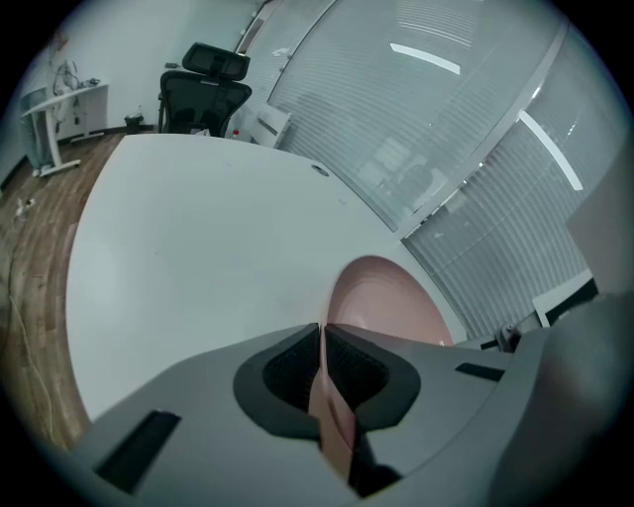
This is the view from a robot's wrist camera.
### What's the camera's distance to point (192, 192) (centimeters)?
14.5 centimeters

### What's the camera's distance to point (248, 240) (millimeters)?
152 millimeters

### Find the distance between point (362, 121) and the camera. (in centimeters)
41.6 centimeters

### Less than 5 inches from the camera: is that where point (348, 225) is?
no

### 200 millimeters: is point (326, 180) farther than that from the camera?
yes

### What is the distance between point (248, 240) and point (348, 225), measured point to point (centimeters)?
20.5 centimeters

